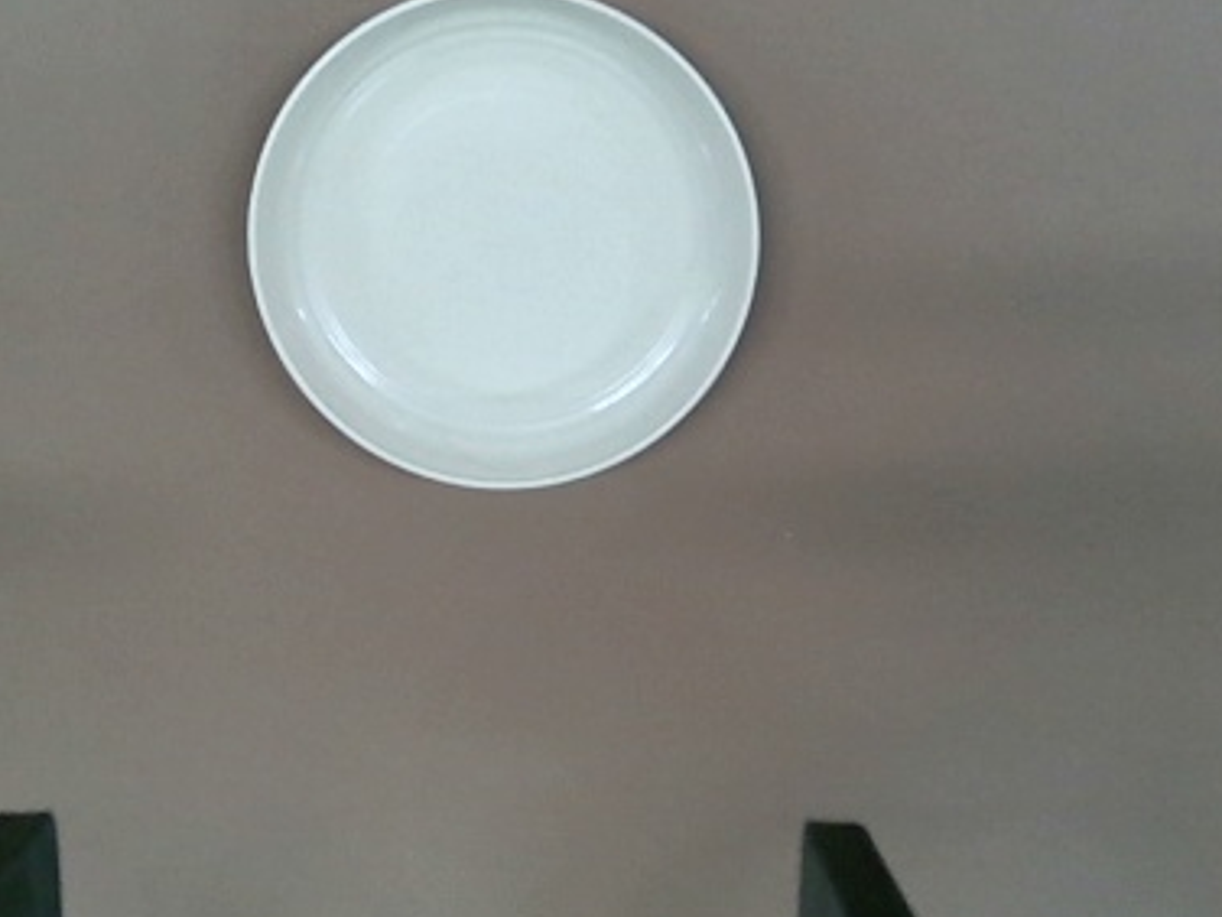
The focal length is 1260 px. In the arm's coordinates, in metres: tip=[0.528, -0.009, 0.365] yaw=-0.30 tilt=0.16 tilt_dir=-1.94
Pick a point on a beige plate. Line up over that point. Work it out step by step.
Beige plate: at (508, 235)
Where the gripper would land: (498, 293)
Error right in the picture ≈ 0.004 m
Error up in the picture ≈ 0.023 m
Picture right, in the arm's axes = (cos(yaw), sin(yaw)) = (cos(-0.30), sin(-0.30)) = (0.955, -0.296)
Picture up, in the arm's axes = (-sin(yaw), cos(yaw)) = (0.296, 0.955)
Move = error right × picture right + error up × picture up = 0.004 × (0.955, -0.296) + 0.023 × (0.296, 0.955) = (0.011, 0.021) m
Target = tip + move = (0.528, -0.009) + (0.011, 0.021) = (0.539, 0.012) m
Length of the move = √(0.011² + 0.021²) = 0.024 m
Lined up to begin with (within 0.02 m)? 0.024 ≥ 0.02, so no
